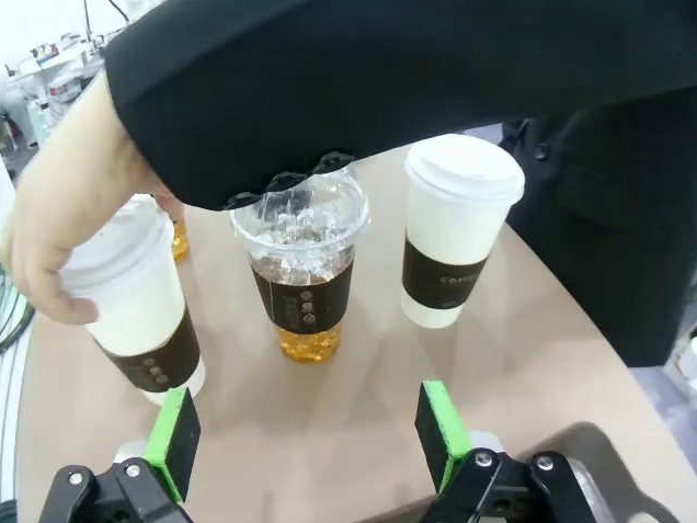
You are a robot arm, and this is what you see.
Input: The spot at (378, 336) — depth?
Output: 14.2 inches.
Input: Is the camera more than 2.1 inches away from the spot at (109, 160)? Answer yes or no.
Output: Yes.
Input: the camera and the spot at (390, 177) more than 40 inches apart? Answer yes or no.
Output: No.
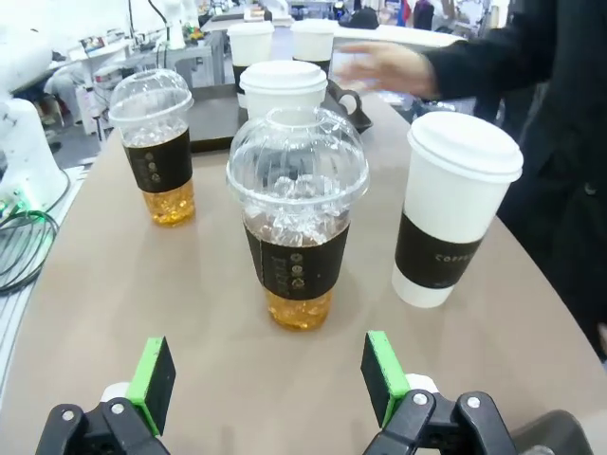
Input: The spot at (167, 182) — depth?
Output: 13.6 inches.
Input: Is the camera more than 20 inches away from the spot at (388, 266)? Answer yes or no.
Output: No.
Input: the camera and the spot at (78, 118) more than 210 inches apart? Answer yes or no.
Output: No.
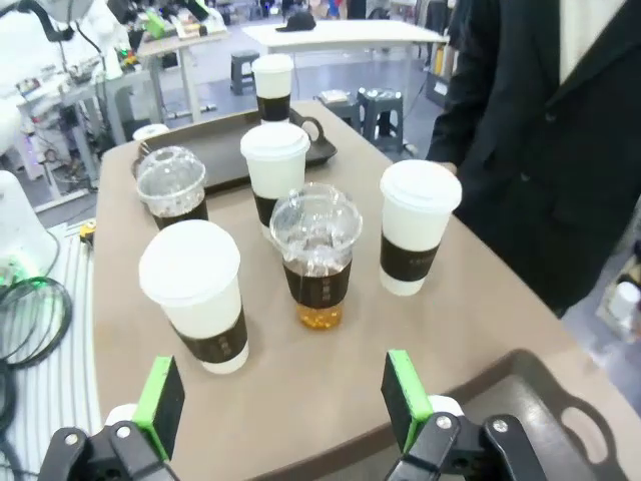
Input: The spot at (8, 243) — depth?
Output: 23.1 inches.
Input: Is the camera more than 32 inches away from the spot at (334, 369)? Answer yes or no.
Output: No.
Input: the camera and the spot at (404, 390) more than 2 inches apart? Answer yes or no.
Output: Yes.
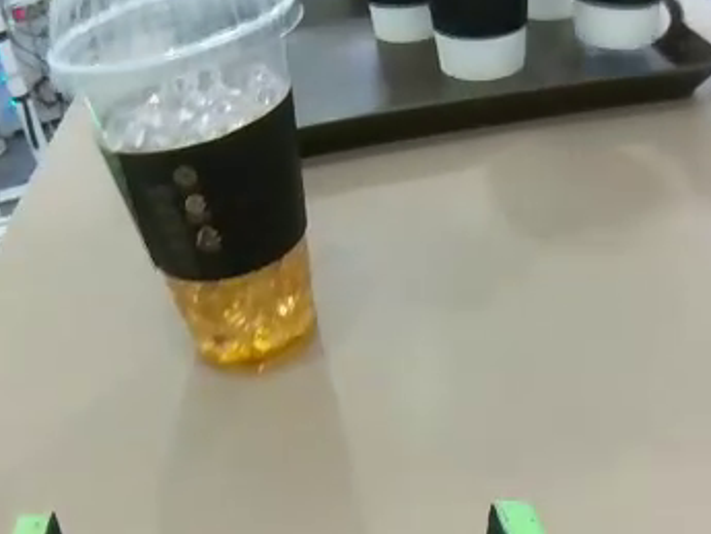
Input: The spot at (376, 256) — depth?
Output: 14.6 inches.
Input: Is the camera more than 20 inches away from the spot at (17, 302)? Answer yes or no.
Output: No.
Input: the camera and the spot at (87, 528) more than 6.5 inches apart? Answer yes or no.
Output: Yes.
